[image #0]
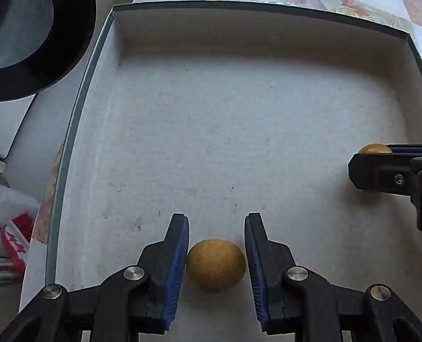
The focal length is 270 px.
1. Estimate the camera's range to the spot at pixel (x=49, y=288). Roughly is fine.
roughly 0.07 m
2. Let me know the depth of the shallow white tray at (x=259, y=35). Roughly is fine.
roughly 0.16 m
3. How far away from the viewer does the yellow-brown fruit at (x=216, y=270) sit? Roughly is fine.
roughly 0.11 m
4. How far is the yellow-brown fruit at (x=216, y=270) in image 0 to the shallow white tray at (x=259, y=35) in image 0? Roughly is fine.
roughly 0.15 m
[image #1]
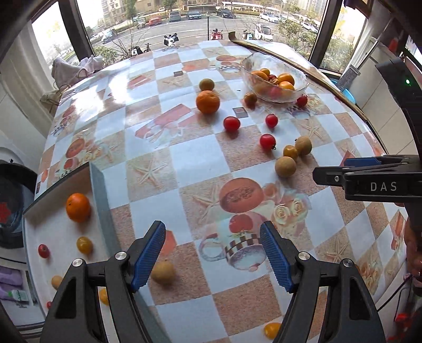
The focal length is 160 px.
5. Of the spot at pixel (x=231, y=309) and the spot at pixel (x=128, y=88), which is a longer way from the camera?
the spot at pixel (x=128, y=88)
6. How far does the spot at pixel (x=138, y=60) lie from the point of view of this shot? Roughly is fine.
roughly 0.32 m
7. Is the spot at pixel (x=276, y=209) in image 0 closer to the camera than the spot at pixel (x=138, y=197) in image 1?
yes
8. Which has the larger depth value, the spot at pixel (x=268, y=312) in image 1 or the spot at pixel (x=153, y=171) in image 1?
the spot at pixel (x=153, y=171) in image 1
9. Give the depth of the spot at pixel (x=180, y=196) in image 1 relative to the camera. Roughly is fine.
roughly 0.19 m
